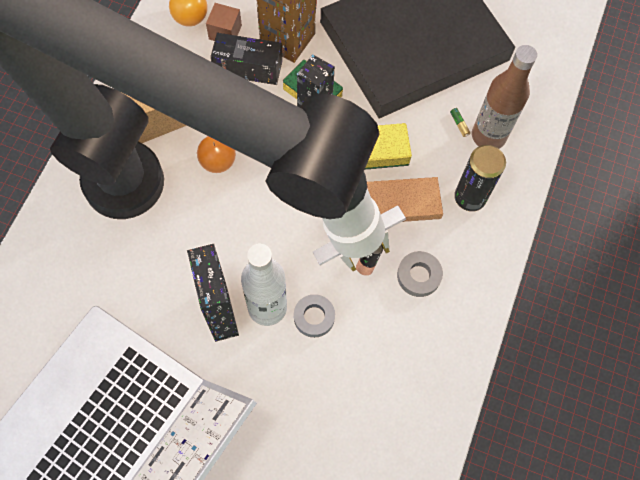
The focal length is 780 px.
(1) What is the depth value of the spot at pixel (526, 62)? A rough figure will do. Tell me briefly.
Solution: Maybe 108 cm.
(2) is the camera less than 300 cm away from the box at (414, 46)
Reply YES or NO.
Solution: YES
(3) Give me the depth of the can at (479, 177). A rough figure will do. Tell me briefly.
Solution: Roughly 113 cm from the viewpoint.
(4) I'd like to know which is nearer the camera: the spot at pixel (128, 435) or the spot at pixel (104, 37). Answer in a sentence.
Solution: Pretty sure it's the spot at pixel (104, 37).
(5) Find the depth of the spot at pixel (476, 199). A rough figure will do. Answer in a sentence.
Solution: That's 120 cm.
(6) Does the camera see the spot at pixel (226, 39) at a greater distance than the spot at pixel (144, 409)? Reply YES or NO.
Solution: YES
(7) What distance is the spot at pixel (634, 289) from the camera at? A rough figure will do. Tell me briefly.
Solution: Depth: 195 cm.
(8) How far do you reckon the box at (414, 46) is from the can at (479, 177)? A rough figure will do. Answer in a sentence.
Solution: It's about 30 cm.
